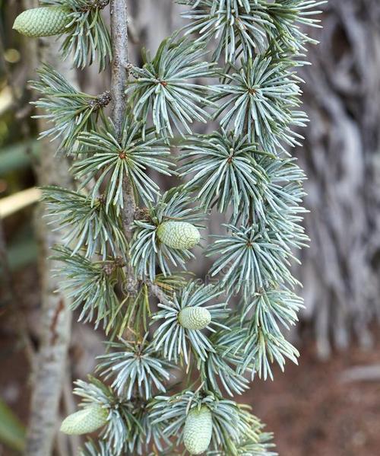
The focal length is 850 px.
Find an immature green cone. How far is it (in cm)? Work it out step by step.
Position in the image: (42, 21)
Edges: (13, 26), (69, 17)
Size in pixels = √((69 - 13)² + (26 - 17)²) = 57 px
Physical size ≈ 3.7 cm
Depth = focal length × physical size / size in pixels = 850 × 3.7 / 57 = 55.2 cm
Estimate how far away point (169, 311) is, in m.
0.59
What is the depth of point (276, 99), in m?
0.58
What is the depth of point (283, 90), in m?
0.57
